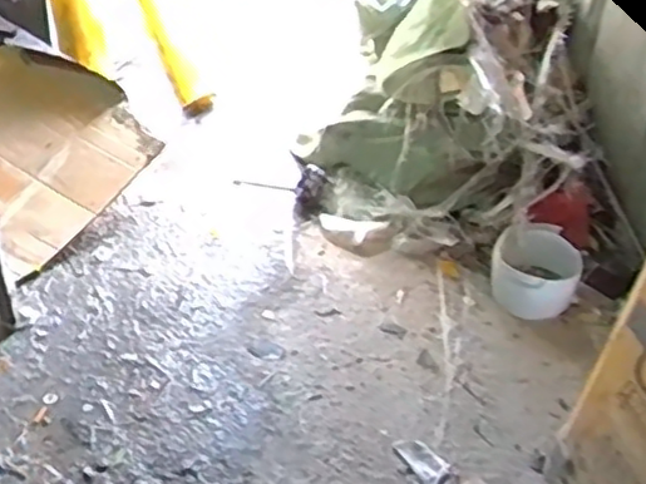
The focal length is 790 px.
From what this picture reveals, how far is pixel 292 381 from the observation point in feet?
4.19

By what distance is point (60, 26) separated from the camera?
1.77m

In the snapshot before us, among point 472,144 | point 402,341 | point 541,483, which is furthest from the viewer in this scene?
point 472,144

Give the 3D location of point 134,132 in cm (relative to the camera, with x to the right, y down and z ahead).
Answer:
(-38.2, -22.3, 158.5)

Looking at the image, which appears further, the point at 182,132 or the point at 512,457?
the point at 182,132

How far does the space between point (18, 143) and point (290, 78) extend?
0.99 m

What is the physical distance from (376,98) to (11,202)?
739 mm

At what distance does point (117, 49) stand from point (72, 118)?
0.43 metres

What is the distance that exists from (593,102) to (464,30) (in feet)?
0.98

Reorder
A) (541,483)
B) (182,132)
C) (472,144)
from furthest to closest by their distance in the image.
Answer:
(182,132), (472,144), (541,483)

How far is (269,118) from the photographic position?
205.3cm

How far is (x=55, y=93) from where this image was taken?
1635 millimetres

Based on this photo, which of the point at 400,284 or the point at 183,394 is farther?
the point at 400,284

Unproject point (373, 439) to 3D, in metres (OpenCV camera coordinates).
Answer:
(0.076, 0.301, 1.206)

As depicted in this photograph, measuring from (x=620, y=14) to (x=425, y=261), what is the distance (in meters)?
0.63

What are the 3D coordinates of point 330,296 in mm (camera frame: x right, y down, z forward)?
(13, 100, 1445)

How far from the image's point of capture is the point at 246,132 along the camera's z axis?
1936mm

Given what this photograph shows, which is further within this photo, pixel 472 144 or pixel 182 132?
pixel 182 132

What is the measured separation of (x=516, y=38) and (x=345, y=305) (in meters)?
0.71

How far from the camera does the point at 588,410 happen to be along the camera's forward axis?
3.424 feet

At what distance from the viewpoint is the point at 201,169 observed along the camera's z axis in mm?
1734

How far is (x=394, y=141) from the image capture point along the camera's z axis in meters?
1.57

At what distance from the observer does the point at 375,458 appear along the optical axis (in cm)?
118.2
